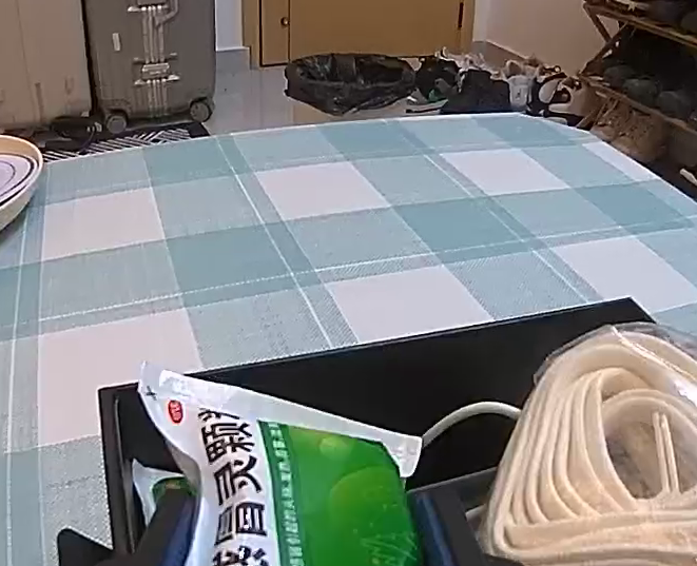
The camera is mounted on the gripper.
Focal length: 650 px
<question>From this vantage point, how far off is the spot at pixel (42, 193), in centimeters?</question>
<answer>About 42.2 centimeters</answer>
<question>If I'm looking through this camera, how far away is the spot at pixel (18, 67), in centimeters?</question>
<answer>About 151.2 centimeters</answer>
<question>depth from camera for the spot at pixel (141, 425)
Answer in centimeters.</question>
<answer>About 16.5 centimeters</answer>
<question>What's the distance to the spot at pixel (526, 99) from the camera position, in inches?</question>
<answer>About 75.8 inches</answer>
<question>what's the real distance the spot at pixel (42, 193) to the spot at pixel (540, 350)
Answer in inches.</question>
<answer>About 14.3 inches</answer>
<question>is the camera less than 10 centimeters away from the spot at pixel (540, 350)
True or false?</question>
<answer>False</answer>
